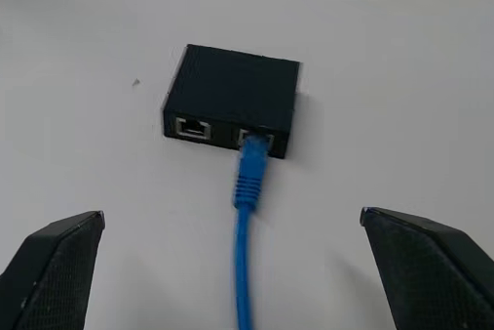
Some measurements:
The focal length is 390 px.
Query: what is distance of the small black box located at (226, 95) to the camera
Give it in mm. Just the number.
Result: 163
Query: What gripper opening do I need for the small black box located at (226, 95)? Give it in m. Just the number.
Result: 0.052
